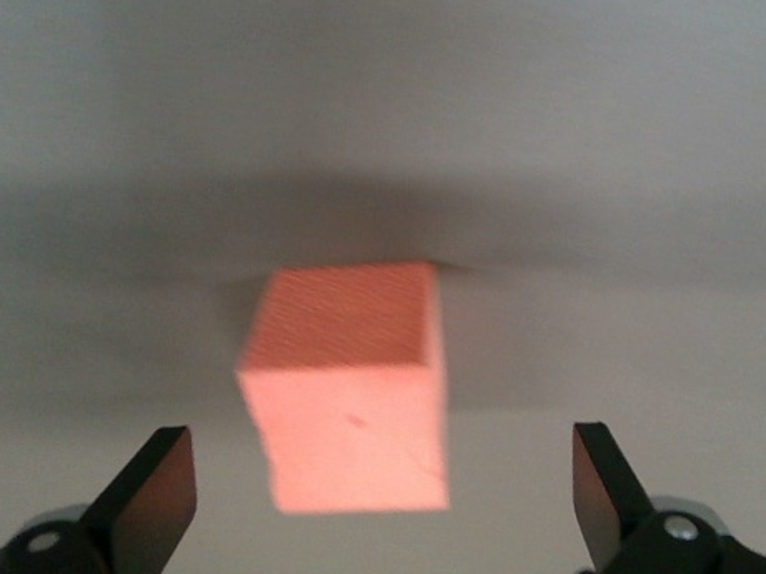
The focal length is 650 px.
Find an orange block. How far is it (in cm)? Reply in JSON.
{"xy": [343, 358], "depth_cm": 20.4}
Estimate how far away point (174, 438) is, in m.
0.142
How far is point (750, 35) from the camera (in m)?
0.204
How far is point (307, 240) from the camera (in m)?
0.244
